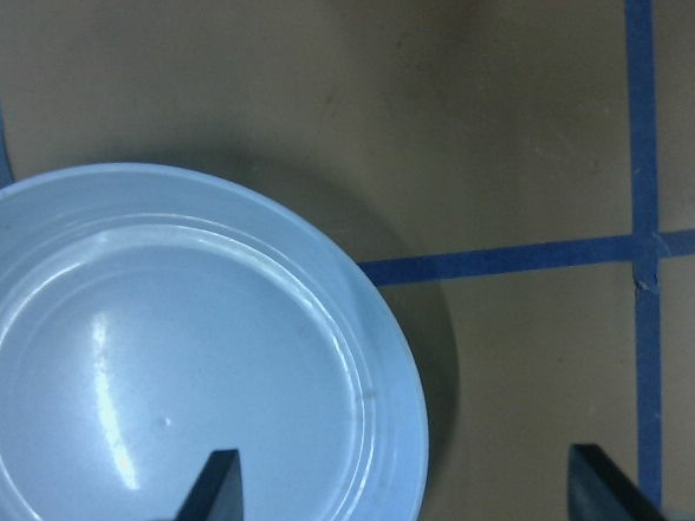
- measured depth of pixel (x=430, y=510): 0.223 m
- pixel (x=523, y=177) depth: 0.203 m
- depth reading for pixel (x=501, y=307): 0.210 m
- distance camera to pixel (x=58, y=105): 0.202 m
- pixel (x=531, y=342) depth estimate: 0.212 m
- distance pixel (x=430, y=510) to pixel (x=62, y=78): 0.218 m
